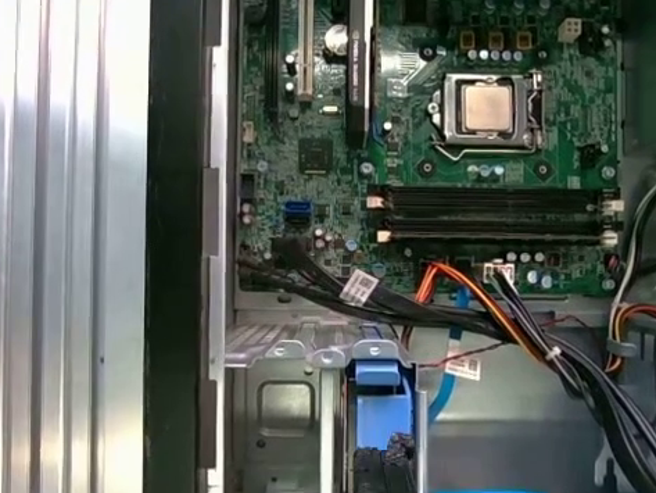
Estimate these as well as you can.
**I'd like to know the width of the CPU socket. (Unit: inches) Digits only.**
1.9

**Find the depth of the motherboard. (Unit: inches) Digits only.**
13.9

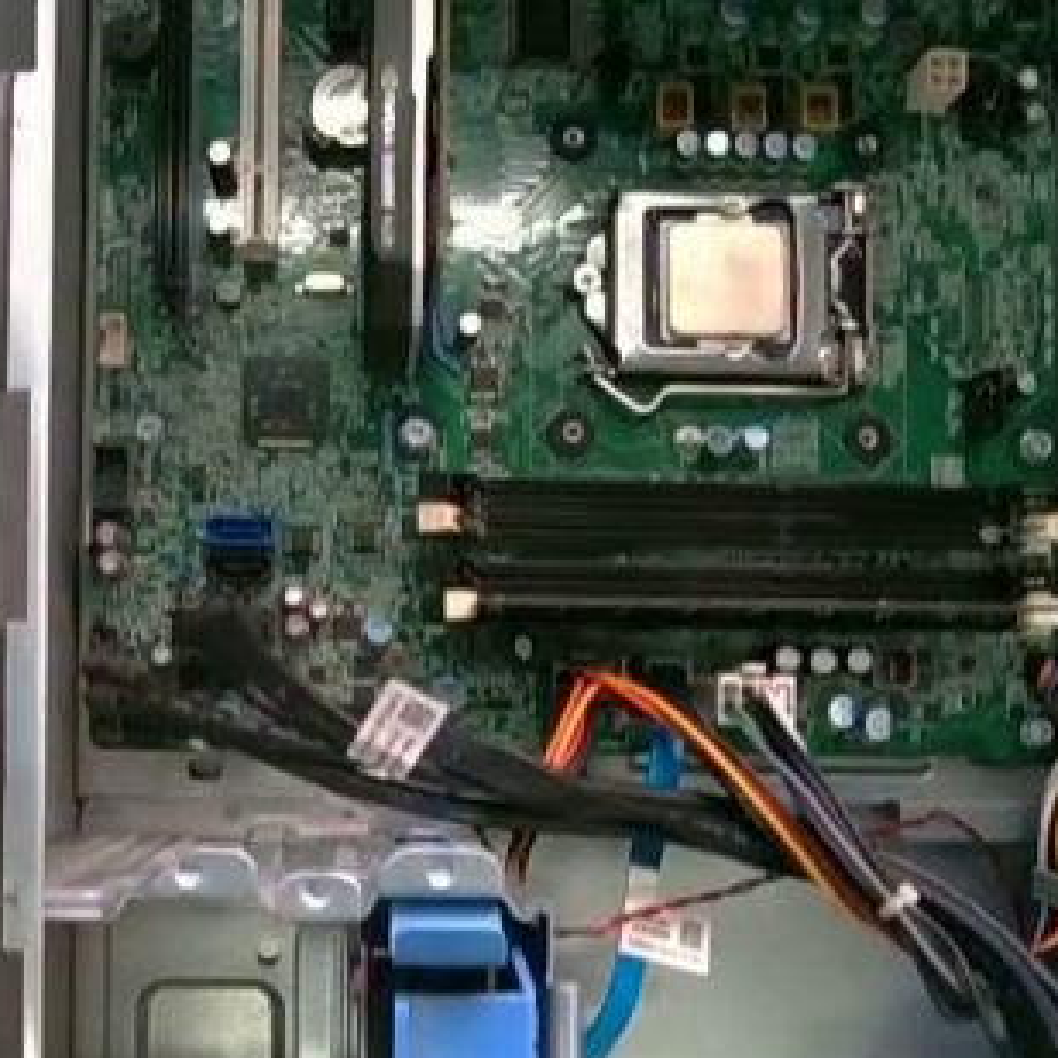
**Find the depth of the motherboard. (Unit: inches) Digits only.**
13.4

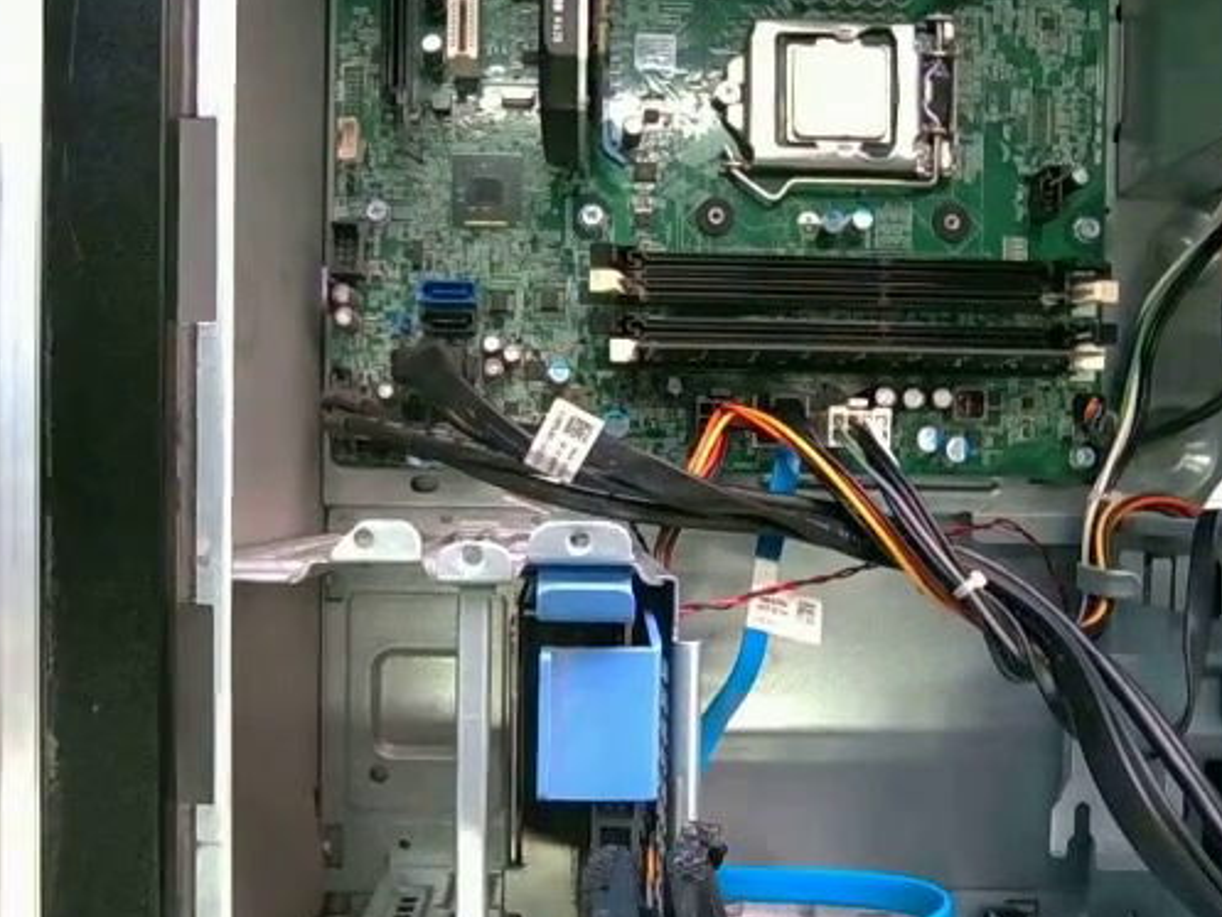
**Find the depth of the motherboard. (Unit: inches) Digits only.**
11.9

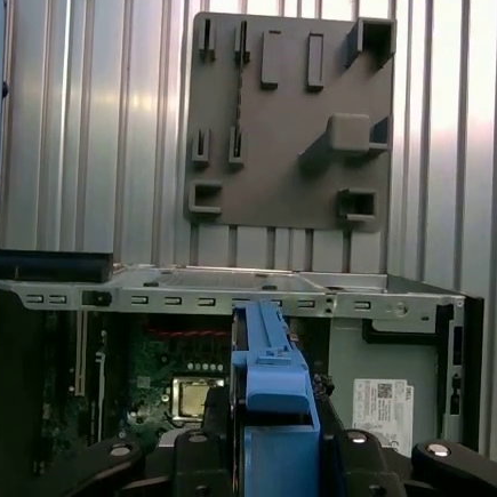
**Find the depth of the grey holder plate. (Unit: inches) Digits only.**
18.3

